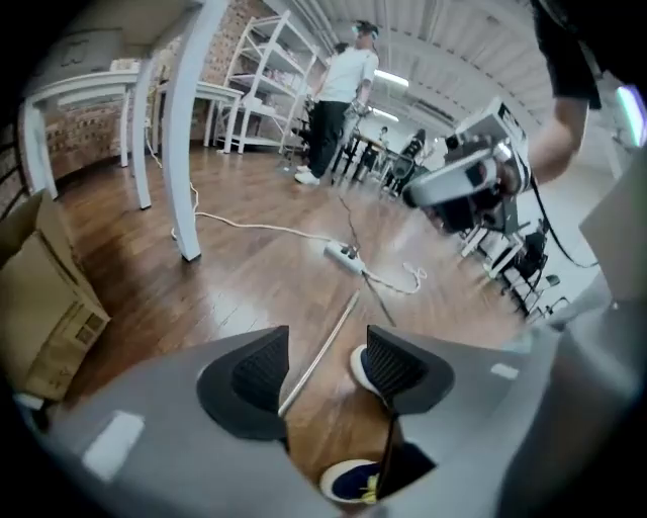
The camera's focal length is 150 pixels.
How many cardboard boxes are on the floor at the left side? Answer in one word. One
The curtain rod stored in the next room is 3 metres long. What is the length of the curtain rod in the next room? 3 metres
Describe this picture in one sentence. A gripper is seen from its wrist camera above a wooden floor in a bright workshop-like room, with white tables, a cardboard box, a power strip and people around.
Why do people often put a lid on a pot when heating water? A lid traps heat, so the water boils faster.
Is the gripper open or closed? The gripper is open, with a gap between its two black fingertips.
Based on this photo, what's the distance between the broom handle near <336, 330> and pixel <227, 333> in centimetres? 29.3
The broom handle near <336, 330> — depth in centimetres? 42.7
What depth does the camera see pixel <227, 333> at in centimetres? 31.2
